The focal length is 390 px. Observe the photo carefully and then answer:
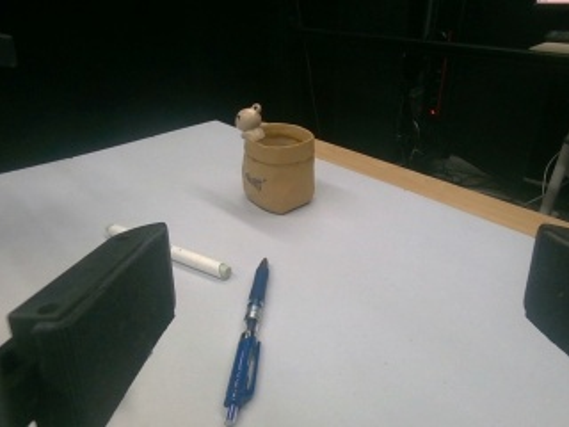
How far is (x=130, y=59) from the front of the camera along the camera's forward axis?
3.249 ft

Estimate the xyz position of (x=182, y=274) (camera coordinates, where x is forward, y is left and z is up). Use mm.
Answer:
(337, 87, -53)

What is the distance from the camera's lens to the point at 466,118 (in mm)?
1818

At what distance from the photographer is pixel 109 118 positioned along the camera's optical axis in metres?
0.973

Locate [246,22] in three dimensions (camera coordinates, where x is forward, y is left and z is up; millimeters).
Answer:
(1277, 124, 630)

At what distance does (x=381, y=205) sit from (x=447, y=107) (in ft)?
5.618

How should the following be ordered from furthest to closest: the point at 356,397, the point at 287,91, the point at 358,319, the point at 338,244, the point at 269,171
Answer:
the point at 287,91
the point at 269,171
the point at 338,244
the point at 358,319
the point at 356,397

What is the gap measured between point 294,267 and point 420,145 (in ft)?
5.943

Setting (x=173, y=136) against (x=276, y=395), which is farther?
(x=173, y=136)

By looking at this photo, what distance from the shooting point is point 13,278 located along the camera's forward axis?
33.8cm

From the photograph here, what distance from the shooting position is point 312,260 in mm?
350

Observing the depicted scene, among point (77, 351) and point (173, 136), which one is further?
point (173, 136)

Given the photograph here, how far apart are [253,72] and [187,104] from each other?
0.311 metres

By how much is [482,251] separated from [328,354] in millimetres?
193

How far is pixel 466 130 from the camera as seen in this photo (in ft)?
6.028

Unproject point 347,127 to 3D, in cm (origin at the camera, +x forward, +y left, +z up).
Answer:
(149.7, -24.8, 33.6)

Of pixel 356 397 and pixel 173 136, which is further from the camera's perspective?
pixel 173 136

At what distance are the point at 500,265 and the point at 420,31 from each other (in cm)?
188.7

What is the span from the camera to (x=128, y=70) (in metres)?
0.993

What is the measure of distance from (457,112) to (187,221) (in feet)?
5.906

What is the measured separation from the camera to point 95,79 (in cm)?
92.7

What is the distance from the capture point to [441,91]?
74.56 inches

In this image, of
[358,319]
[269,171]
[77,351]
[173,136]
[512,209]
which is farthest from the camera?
[173,136]
